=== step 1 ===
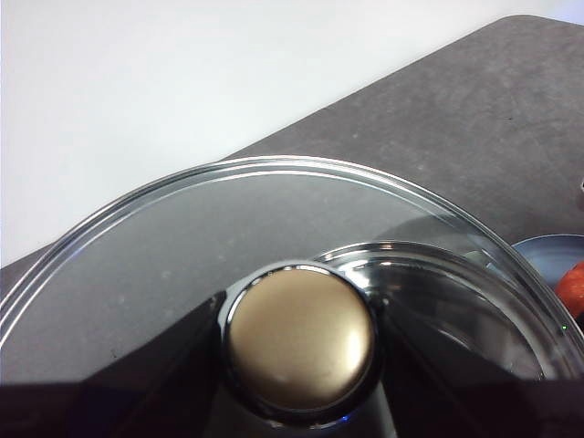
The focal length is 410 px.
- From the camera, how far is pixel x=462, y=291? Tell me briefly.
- It's 16.9 cm away.
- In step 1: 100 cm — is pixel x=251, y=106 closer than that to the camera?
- Yep.
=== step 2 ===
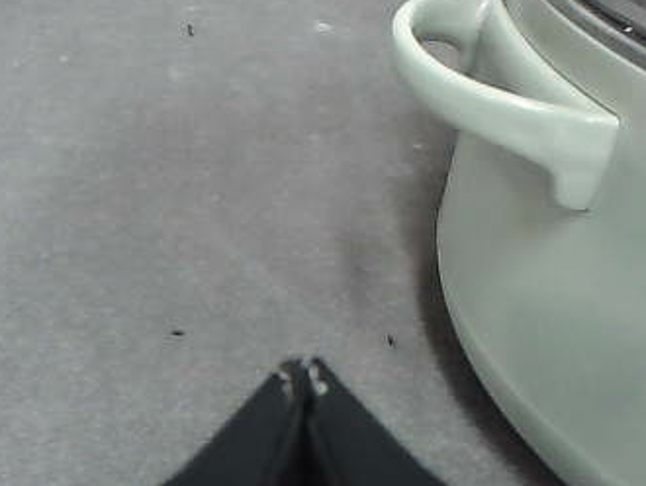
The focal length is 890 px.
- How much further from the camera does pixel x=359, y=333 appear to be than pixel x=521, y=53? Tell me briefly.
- Roughly 9.2 cm farther from the camera.
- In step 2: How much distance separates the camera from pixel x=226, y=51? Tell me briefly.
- Estimated at 48.0 cm.
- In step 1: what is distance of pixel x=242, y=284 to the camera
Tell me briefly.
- Pixel x=242, y=284 sits about 11.3 cm away.
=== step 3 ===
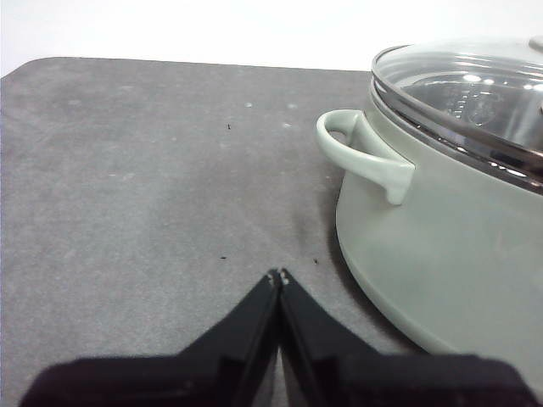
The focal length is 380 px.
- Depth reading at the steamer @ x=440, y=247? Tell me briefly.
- About 19.4 cm from the camera.
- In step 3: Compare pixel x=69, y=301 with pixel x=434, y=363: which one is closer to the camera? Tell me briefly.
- Pixel x=434, y=363 is closer.
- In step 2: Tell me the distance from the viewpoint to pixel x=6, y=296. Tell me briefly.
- It's roughly 31.2 cm from the lens.
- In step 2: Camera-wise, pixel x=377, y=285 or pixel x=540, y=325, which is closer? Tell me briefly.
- Should be pixel x=540, y=325.
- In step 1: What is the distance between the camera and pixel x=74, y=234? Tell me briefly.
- Depth: 18.2 cm.
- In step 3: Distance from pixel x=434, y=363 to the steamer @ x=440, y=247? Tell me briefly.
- Approximately 15.1 cm.
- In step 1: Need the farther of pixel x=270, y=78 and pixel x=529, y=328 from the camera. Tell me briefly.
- Pixel x=270, y=78 lies farther out.
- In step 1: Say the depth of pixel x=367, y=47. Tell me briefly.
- Roughly 84.3 cm from the viewpoint.
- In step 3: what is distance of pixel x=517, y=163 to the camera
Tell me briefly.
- Roughly 15.8 cm from the viewpoint.
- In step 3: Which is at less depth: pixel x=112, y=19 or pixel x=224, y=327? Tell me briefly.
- That would be pixel x=224, y=327.
